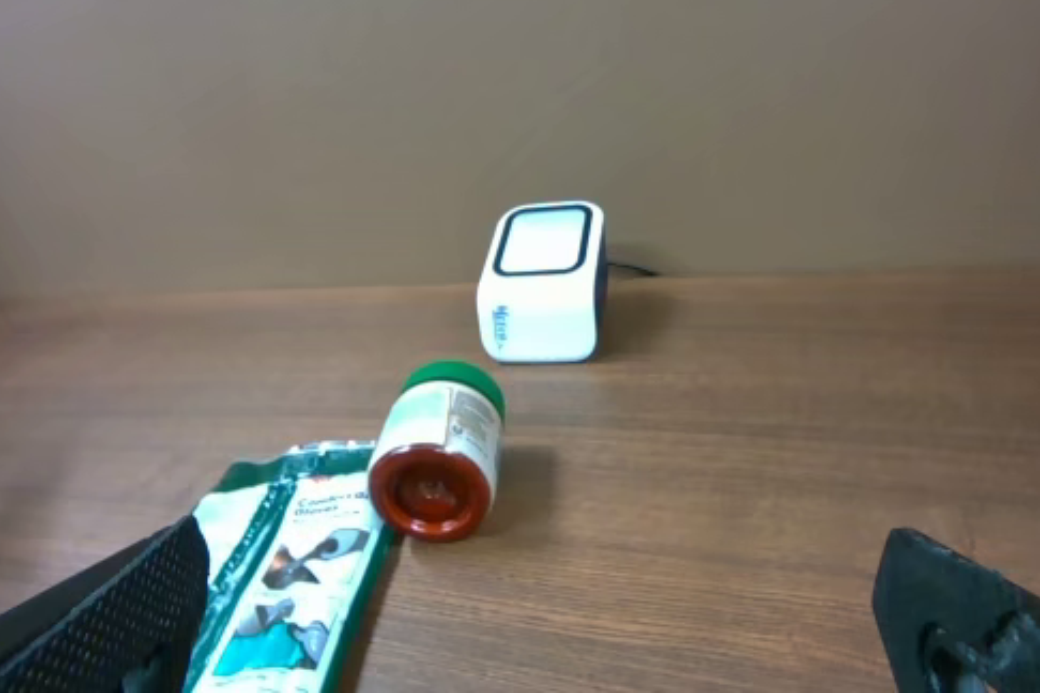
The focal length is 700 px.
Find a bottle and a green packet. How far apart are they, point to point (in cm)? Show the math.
Bottle: at (435, 456), depth ≈ 33.6 cm
Green packet: at (298, 535), depth ≈ 36.0 cm
Gap in the image plane ≈ 8.9 cm
Depth gap = 36.0 − 33.6 = 2.4 cm
Straight-line distance = √(gap in the image plane² + depth gap²) = √(8.9² + 2.4²) = 9.2 cm
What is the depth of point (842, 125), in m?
0.534
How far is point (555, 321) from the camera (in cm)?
50.1
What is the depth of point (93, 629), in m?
0.071
